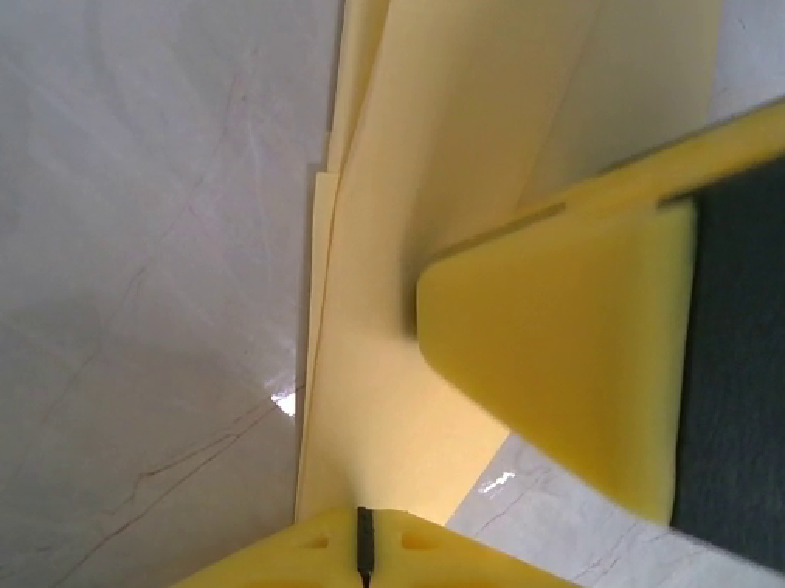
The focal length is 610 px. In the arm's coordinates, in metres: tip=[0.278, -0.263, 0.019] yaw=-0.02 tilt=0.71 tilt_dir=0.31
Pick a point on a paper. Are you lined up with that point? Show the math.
Paper: pixel (495, 172)
Spot straight below the gripper: (353, 534)
Offset right in the picture ≈ 0.027 m
Offset up in the picture ≈ 0.055 m
Picture right, in the arm's axes = (cos(yaw), sin(yaw)) = (cos(-0.02), sin(-0.02)) = (1.000, -0.020)
Picture up, in the arm's axes = (-sin(yaw), cos(yaw)) = (0.020, 1.000)
Move = offset right · picture right + offset up · picture up = 0.027 · (1.000, -0.020) + 0.055 · (0.020, 1.000) = (0.028, 0.054) m
New position = tip + move = (0.278, -0.263) + (0.028, 0.054) = (0.306, -0.209) m
Distance to move = √(0.028² + 0.054²) = 0.061 m
Lined up (within 0.02 m)? 0.061 ≥ 0.02, so no
